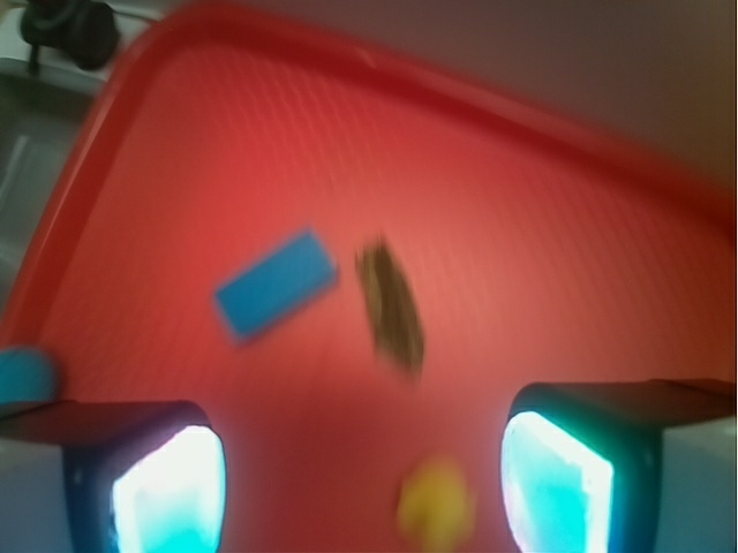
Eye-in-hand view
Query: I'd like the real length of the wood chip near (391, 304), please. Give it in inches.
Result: 2.7
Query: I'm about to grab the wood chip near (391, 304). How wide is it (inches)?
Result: 1.0
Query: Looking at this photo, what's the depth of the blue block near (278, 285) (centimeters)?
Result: 19.3
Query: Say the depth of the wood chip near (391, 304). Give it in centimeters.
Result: 19.5
